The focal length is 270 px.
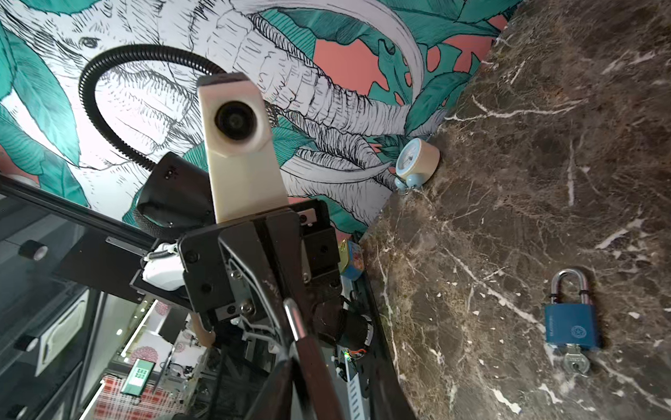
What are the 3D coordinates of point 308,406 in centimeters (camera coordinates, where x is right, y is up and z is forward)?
(-0.8, -5.8, 8.1)

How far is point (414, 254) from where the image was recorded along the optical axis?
507 mm

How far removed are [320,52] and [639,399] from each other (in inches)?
25.66

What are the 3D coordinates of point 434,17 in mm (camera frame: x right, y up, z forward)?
(209, 381, 588)

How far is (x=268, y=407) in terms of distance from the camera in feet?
0.215

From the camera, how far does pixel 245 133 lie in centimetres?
14.8

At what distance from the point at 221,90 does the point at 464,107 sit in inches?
21.74

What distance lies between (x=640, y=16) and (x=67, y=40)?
0.916 metres

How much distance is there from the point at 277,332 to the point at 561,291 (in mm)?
308

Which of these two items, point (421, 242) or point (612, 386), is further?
point (421, 242)

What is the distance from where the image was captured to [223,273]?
0.166m

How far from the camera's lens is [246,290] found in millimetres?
157

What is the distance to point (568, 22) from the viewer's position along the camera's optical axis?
1.379ft

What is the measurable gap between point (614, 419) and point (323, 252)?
0.259 meters

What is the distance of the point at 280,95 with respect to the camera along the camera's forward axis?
61.9cm

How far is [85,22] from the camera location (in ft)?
1.710

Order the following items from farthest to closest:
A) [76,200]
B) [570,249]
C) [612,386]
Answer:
[76,200], [570,249], [612,386]

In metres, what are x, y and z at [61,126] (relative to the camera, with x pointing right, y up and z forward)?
(-0.625, 0.176, 0.597)

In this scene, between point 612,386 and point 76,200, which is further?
point 76,200

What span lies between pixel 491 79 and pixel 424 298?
40.7cm

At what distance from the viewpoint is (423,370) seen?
1.241ft

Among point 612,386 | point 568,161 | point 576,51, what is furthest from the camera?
point 576,51

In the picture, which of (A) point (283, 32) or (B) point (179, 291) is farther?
(A) point (283, 32)
